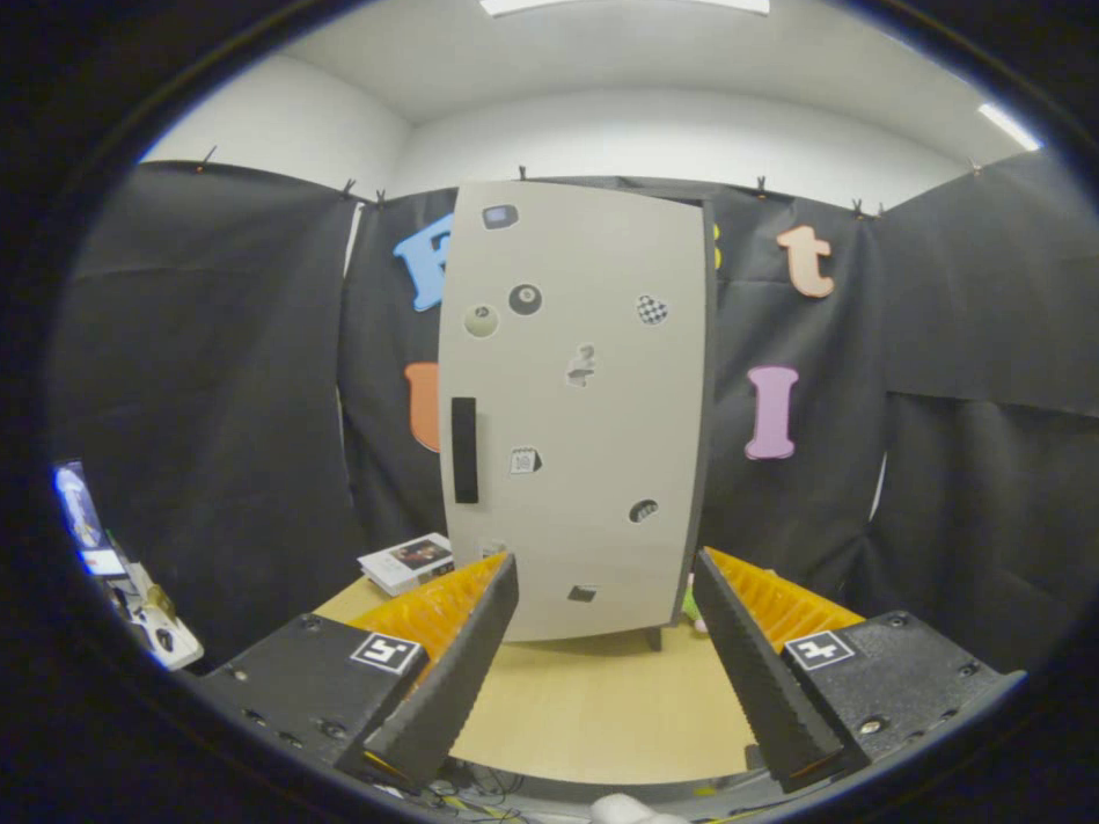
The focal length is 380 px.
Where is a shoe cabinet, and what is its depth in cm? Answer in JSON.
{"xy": [585, 407], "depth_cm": 49.6}
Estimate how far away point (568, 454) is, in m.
0.502
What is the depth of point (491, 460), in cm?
47.8
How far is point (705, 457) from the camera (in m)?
0.549
